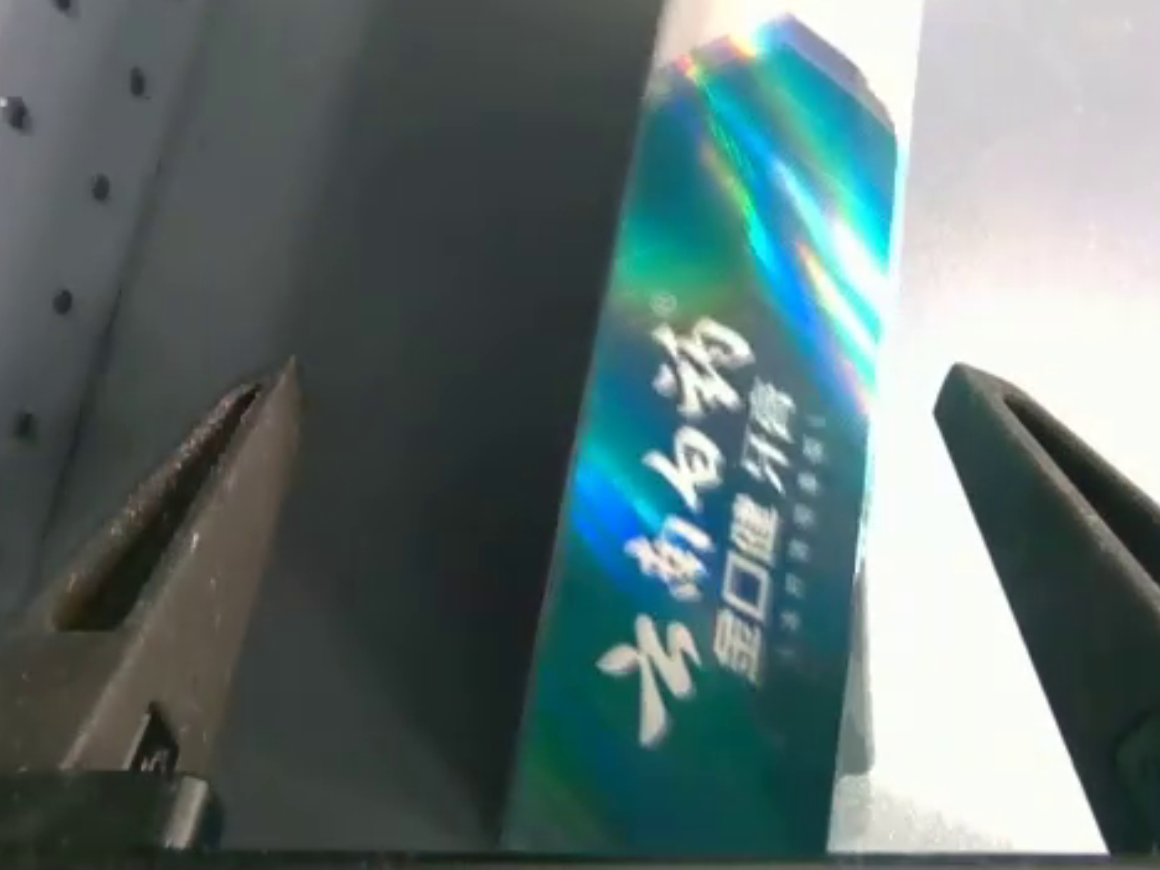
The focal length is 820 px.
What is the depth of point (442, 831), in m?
0.140
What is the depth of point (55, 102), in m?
0.143
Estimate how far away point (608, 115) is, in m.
0.171
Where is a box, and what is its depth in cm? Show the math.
Pixel: (732, 499)
Endpoints: (581, 425), (869, 459)
Span in pixels = sqrt((869 - 581)**2 + (459 - 425)**2) = 290 px
Physical span ~ 3.7 cm
Distance from the camera = focal length * physical span / span in pixels = 820 * 3.7 / 290 = 10.5 cm
